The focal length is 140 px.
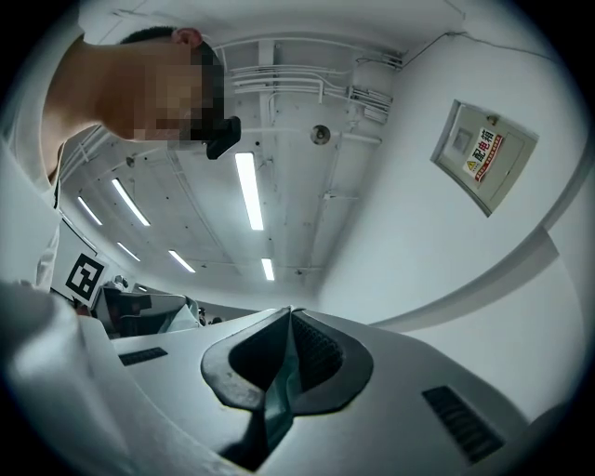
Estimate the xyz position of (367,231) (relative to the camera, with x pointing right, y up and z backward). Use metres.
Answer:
(0.887, 0.092, -1.619)

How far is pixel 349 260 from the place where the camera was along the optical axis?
2.114 metres

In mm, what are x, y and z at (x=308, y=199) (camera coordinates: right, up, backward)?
(209, 653, -2294)

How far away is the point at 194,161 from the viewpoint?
178.4 cm

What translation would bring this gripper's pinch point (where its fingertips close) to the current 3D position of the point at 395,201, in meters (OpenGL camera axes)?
(0.924, 0.395, -1.005)

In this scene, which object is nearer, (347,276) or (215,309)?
(347,276)

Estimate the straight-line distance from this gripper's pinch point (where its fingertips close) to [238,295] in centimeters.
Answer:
511.5

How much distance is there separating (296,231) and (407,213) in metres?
2.185

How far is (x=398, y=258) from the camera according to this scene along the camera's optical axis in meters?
1.039

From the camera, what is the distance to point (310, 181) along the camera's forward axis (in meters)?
2.027

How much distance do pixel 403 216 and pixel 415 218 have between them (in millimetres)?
131

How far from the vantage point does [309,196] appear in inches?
88.52

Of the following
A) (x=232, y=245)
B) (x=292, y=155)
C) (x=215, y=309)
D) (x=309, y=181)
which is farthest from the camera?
(x=215, y=309)

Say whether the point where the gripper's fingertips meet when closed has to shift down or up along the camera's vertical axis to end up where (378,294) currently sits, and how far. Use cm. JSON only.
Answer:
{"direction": "down", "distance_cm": 51.3}

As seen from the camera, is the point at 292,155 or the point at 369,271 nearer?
the point at 369,271

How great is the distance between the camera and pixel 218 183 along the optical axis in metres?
2.126

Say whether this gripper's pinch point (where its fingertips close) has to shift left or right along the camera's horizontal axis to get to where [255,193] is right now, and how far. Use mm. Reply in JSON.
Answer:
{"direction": "left", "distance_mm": 500}

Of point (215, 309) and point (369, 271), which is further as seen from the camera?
point (215, 309)

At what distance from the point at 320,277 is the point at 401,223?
3247mm

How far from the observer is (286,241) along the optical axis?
319.7 cm

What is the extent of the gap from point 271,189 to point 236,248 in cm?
219.3

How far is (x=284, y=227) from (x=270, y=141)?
1.659 metres

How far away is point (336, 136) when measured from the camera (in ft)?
4.328

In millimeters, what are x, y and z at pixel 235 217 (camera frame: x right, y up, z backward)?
(-1231, 439, -2742)

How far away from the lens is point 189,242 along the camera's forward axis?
11.970 ft

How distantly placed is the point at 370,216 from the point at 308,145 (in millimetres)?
1183

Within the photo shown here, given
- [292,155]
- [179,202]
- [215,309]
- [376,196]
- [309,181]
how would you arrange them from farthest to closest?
[215,309]
[179,202]
[309,181]
[292,155]
[376,196]
